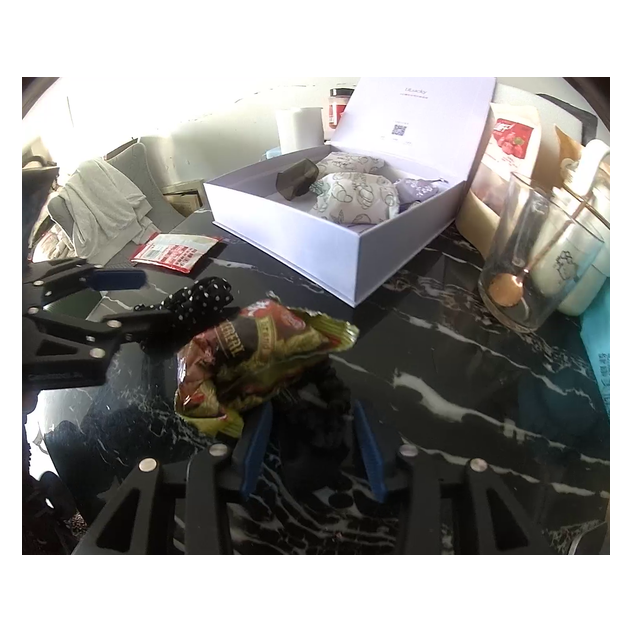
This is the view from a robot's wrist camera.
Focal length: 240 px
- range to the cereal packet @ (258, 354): 4 inches.
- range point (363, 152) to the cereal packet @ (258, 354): 14 inches.
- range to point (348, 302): 7 inches.
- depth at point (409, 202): 9 inches.
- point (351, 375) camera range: 6 inches.
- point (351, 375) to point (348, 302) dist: 2 inches.
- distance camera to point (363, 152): 12 inches.
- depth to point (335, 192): 9 inches.
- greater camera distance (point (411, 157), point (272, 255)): Point (411, 157).
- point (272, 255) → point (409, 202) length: 6 inches.
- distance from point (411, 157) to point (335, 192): 6 inches.
